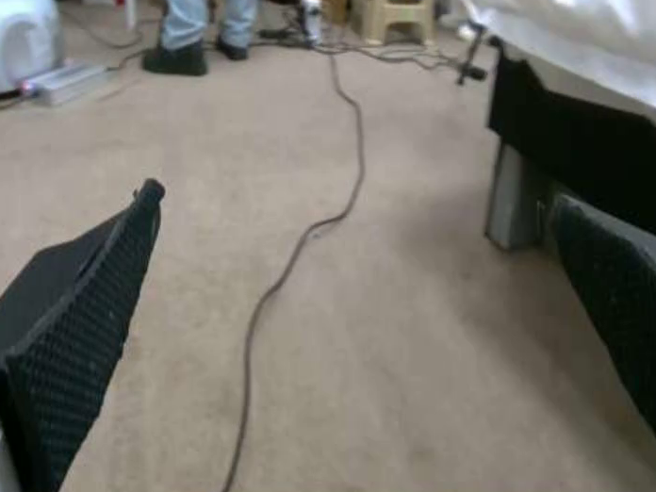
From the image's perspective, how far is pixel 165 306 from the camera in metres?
0.787

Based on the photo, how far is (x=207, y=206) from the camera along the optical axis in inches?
40.67

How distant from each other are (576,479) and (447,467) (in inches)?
6.40

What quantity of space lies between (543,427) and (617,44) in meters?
0.384

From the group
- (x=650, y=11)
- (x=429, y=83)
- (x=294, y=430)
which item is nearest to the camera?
(x=650, y=11)

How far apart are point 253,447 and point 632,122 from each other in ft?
1.989

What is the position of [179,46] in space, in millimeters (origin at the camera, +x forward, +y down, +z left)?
(1687, -557, 554)

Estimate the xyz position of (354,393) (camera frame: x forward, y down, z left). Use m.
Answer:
(0.675, 0.160, -0.038)

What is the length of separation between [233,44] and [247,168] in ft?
2.906

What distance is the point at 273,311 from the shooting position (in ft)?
2.611

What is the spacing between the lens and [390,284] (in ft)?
2.848

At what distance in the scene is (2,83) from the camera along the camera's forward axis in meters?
1.391

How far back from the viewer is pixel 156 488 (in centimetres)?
55.4

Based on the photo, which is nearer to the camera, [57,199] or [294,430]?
[294,430]

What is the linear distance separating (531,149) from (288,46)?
152.1 cm

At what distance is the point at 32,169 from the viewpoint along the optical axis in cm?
112.0

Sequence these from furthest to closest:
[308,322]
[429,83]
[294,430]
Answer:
1. [429,83]
2. [308,322]
3. [294,430]

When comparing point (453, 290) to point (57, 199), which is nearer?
point (453, 290)

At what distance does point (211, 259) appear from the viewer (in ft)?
2.920

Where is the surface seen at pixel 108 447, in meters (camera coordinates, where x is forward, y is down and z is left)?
(0.590, 0.193, 0.280)

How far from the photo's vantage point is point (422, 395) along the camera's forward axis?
2.224 ft

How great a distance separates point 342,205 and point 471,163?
0.437 meters

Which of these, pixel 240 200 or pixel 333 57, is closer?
pixel 240 200
